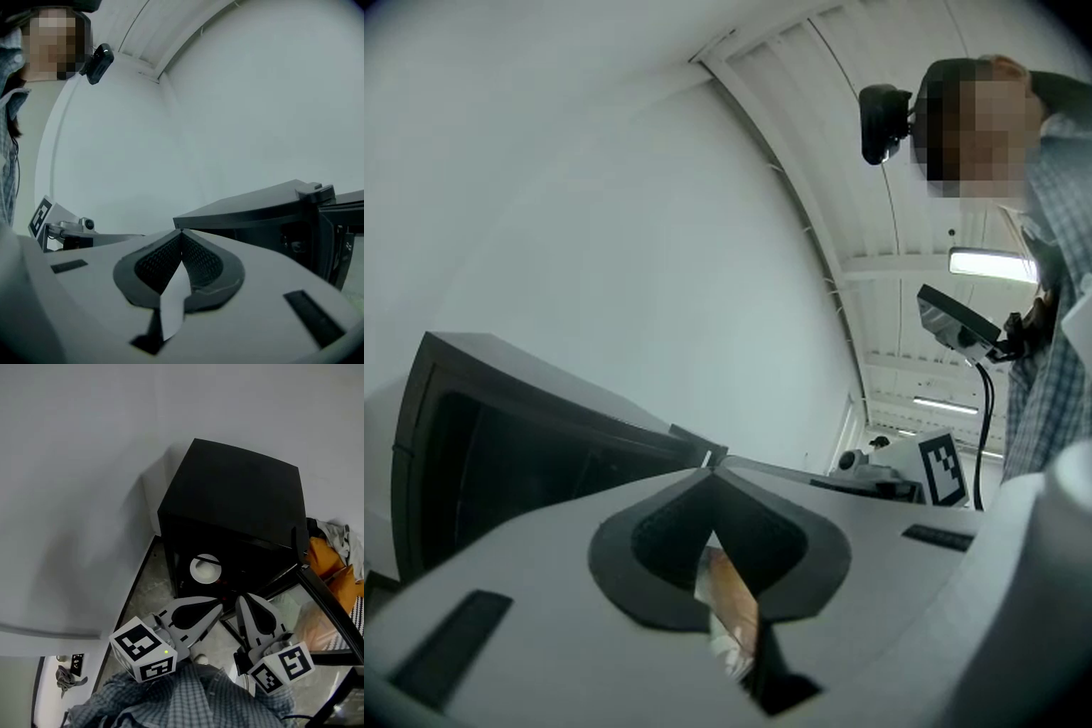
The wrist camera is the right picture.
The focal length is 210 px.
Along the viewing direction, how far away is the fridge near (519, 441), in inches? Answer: about 12.4 inches
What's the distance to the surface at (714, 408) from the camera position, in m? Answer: about 0.928 meters
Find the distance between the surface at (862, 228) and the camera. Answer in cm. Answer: about 157.0 centimeters
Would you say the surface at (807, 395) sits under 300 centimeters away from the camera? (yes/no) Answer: yes
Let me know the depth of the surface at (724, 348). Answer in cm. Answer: about 94.5 centimeters
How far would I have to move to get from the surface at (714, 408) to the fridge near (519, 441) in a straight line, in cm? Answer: about 71.7 centimeters
